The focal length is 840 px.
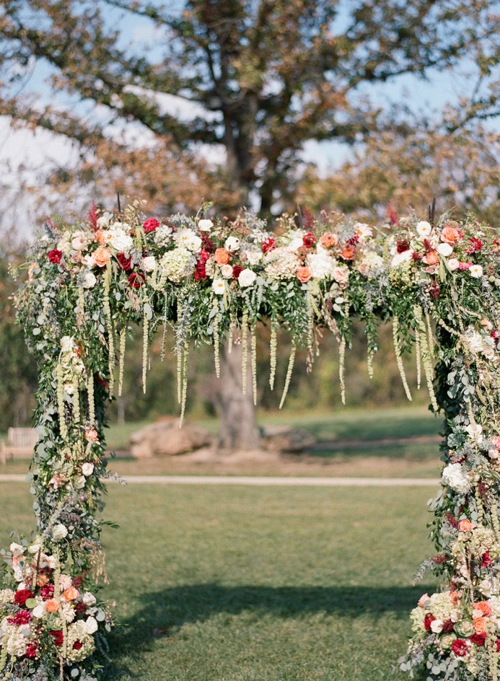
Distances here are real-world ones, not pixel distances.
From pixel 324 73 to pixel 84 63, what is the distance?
4691mm

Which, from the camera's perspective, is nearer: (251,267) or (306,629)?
(251,267)

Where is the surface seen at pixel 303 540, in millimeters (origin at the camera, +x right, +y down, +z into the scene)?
(707, 2646, 11173)

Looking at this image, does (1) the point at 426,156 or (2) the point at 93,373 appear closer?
(2) the point at 93,373

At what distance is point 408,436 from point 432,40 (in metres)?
11.3

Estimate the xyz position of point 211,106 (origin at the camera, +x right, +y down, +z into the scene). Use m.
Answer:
(-0.83, -4.98, 17.94)

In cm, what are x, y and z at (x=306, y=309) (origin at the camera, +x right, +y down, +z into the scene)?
(37, -20, 543)

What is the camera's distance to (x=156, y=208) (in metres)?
16.1

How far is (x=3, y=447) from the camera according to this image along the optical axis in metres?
17.5

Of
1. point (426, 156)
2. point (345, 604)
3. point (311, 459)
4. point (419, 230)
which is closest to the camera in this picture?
point (419, 230)

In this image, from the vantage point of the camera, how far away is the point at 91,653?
5719mm

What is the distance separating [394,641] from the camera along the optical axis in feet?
22.8

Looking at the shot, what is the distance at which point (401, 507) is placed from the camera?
1308 cm

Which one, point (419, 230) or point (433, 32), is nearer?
point (419, 230)

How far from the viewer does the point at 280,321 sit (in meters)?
5.52

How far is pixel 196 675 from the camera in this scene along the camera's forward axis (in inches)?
245

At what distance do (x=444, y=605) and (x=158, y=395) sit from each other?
92.3 ft

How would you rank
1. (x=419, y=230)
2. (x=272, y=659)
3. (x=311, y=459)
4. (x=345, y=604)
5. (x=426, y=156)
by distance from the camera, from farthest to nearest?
1. (x=311, y=459)
2. (x=426, y=156)
3. (x=345, y=604)
4. (x=272, y=659)
5. (x=419, y=230)

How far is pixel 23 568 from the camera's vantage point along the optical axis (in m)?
5.65

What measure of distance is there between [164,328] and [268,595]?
12.7 feet

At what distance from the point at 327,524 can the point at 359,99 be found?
8817 millimetres

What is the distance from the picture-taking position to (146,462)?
19.3m

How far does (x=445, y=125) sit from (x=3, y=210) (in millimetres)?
9648
